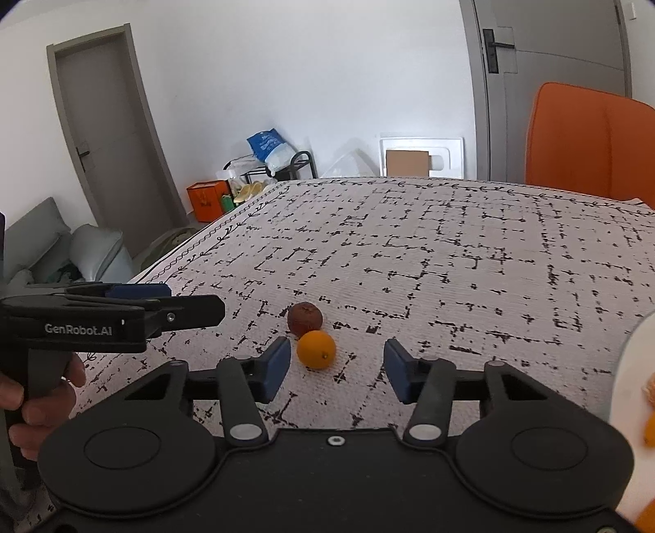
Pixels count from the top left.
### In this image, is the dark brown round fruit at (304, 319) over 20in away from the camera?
no

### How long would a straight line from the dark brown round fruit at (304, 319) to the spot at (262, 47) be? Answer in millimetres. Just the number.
1984

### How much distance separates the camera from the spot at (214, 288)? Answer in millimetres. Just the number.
277

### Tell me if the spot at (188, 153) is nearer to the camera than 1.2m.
no

